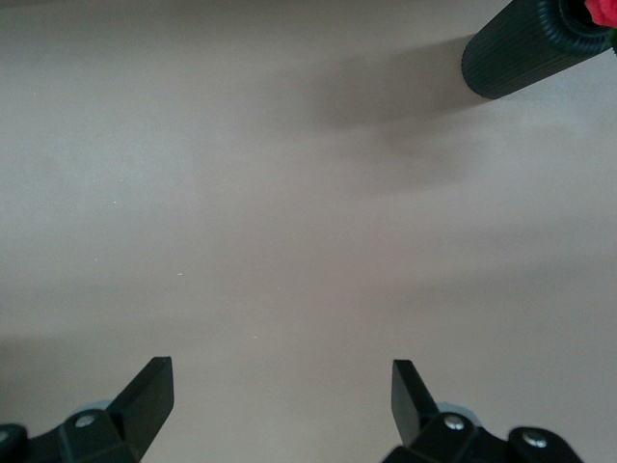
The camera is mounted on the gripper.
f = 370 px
- In this image, is the black ribbed cylinder less than 40 in from the tips of the fingers? Answer yes or no.
- yes
